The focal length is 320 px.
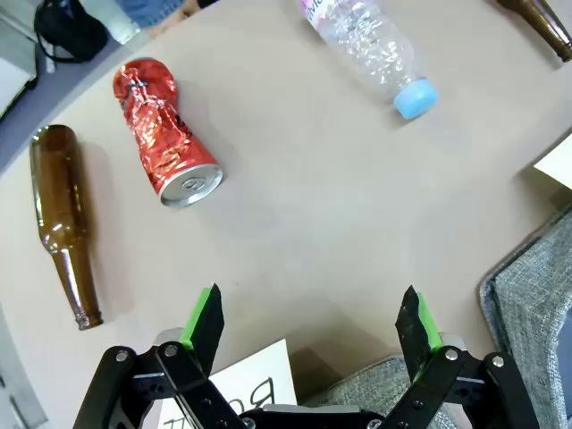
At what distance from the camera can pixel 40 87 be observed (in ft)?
4.239

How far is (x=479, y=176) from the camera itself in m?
0.225

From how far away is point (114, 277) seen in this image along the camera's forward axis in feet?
0.874

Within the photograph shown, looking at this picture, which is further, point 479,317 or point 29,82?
point 29,82

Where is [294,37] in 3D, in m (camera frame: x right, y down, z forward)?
(0.007, -0.161, 0.259)

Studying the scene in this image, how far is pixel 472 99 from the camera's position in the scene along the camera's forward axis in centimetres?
23.0

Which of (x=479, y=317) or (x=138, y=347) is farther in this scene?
(x=138, y=347)

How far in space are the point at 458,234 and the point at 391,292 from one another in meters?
0.068

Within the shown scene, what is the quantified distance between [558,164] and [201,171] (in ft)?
0.871

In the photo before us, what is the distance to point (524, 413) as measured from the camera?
6.1cm

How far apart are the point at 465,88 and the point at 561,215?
0.451 ft

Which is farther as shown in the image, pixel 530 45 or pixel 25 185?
pixel 25 185

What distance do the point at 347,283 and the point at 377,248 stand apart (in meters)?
0.034

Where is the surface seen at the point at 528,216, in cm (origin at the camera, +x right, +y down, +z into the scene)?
(19.9, -0.2, 21.5)

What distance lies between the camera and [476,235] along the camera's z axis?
22.2 cm

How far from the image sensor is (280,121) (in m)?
0.254

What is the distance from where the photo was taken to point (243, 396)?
0.652 feet
